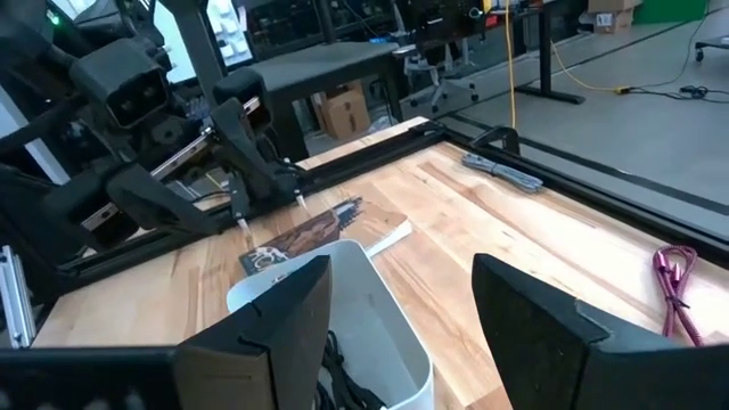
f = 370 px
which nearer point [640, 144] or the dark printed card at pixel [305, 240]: the dark printed card at pixel [305, 240]
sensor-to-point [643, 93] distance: 2.78 m
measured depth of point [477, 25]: 2.29 m
